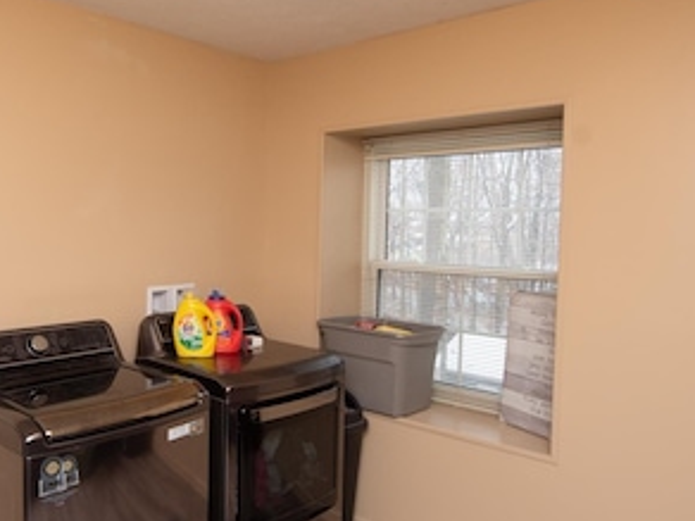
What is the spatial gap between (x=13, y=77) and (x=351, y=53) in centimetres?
155

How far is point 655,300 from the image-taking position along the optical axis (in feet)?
7.48

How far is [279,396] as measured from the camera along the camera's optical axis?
228cm

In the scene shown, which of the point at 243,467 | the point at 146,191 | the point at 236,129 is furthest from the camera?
the point at 236,129

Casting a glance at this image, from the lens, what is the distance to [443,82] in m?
2.66

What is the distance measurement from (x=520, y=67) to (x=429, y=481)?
68.6 inches

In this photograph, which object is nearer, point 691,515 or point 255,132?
point 691,515

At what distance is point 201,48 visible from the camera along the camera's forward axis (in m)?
2.84

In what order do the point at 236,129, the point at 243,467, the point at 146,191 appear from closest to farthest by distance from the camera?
1. the point at 243,467
2. the point at 146,191
3. the point at 236,129

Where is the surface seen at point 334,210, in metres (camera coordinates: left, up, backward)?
(0.10, 0.26, -3.12)

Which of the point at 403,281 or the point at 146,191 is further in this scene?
the point at 403,281

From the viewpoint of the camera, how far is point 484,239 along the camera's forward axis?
2.98 metres

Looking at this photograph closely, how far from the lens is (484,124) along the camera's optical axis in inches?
112

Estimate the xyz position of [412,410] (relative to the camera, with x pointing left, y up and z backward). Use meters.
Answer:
(-0.26, -0.67, -2.86)

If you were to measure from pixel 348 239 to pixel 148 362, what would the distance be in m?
1.27

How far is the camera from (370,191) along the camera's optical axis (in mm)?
3309

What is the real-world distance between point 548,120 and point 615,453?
1317 millimetres

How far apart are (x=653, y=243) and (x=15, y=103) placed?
2319mm

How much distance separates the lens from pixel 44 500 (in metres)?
1.50

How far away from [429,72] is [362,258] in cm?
106

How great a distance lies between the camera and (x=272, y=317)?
321cm

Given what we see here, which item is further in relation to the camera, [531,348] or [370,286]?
[370,286]

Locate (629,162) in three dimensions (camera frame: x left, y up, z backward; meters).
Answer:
(-0.94, 0.34, -2.30)
